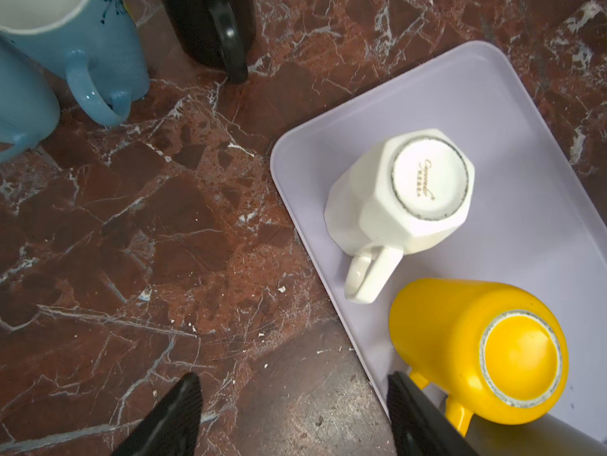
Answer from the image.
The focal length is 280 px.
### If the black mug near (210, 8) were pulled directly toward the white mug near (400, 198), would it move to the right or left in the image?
Right

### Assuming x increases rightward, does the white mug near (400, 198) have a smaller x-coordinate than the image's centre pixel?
No

